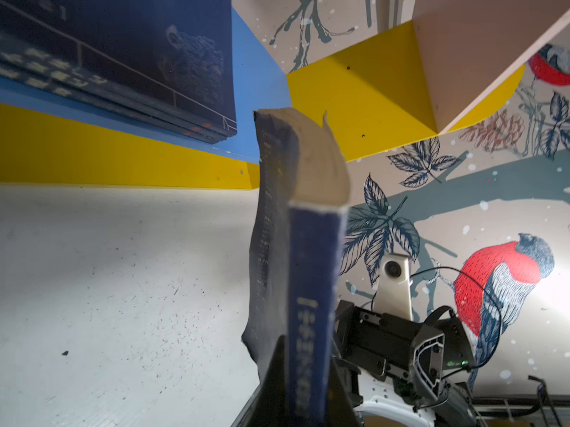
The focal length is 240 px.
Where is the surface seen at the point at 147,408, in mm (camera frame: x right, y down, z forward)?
(-145, 193, 269)

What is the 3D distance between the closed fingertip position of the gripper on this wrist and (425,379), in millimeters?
222

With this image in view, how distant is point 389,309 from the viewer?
0.32m

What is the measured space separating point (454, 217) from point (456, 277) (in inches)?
6.29

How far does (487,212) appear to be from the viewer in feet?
2.04

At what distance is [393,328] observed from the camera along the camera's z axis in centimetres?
29.8

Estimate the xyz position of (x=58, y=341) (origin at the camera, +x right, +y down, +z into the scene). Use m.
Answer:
(-0.189, 0.100, 0.216)

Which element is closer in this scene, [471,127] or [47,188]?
[47,188]

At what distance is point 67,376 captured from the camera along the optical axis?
0.22m

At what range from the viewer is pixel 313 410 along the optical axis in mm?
62

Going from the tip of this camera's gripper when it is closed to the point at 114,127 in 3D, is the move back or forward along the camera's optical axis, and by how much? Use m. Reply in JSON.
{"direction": "forward", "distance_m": 0.057}

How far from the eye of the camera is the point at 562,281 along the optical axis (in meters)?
0.57

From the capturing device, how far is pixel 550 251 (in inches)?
22.53

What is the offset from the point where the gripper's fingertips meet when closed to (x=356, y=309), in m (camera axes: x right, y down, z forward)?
(0.096, 0.078, 0.242)

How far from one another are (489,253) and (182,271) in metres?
0.76

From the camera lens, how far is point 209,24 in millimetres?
182

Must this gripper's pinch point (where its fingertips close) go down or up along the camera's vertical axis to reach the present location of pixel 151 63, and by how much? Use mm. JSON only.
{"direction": "up", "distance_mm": 126}

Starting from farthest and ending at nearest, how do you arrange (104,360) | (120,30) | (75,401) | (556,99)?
(556,99) > (104,360) > (75,401) > (120,30)

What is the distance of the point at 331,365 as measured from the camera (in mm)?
74

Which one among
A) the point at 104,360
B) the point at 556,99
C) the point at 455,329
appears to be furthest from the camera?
the point at 556,99

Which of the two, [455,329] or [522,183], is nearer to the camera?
[455,329]

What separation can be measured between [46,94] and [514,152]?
87.0 cm

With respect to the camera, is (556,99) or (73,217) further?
(556,99)

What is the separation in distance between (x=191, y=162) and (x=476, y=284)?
2.535ft

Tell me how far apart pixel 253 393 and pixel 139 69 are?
479 millimetres

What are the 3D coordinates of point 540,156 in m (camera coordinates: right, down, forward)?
(0.658, -0.138, 0.574)

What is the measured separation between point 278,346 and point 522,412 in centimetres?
93.2
